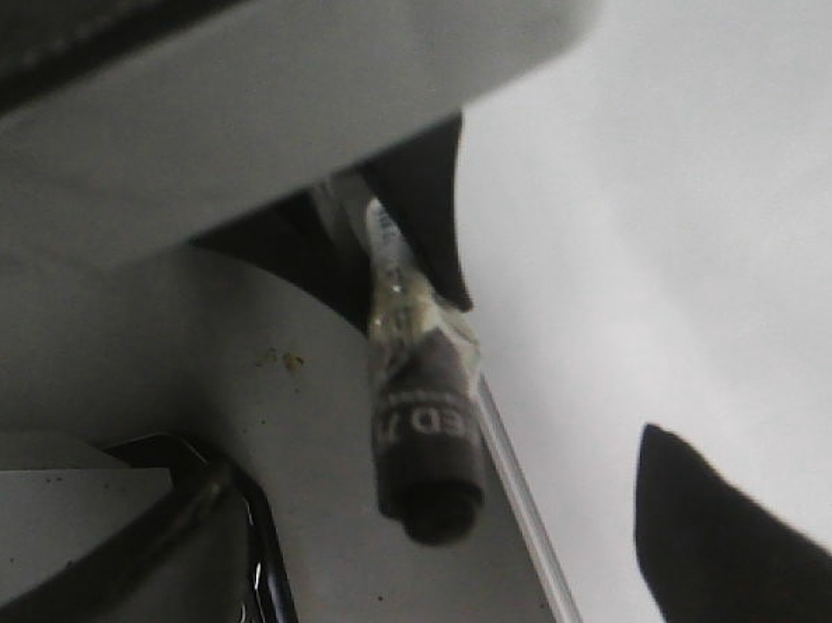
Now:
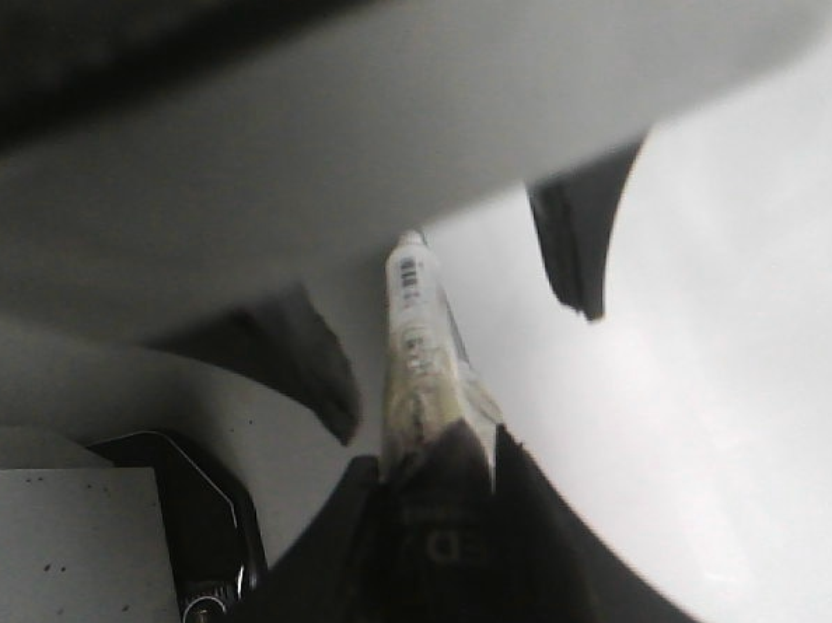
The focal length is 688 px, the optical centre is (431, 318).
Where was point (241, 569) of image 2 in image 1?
[258, 568]
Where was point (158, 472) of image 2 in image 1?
[174, 472]
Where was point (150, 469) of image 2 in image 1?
[166, 469]
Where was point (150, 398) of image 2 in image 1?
[164, 401]
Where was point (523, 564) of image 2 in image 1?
on the gripper
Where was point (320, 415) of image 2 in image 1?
moved
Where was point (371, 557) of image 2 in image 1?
on the gripper
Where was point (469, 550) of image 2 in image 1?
on the gripper
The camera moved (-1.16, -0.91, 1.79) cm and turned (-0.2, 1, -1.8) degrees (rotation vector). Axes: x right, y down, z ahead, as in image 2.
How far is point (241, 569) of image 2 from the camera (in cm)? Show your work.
In image 1: (258, 568)
Lens distortion: small
Without the rotation = (258, 568) rotated by (0.2, -1, 1.8) degrees = (238, 561)
Disparity in y = 561 - 569 = -8 px, too small to triangulate
Depth ~ 92.0 cm
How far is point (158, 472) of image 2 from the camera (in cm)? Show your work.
In image 1: (174, 472)
Lens distortion: small
Without the rotation = (174, 472) rotated by (0.2, -1, 1.8) degrees = (156, 462)
Disparity in y = 462 - 472 = -10 px
Pixels from centre = 462 - 318 = 144 px
Depth = (focal length * move down - pixels from centre * move ahead) / disparity = (688 * (-0.91) - 144 * 1.79) / (-10) = (-626.08 - 257.76) / (-10) = -883.84 / (-10) = 88.4 cm
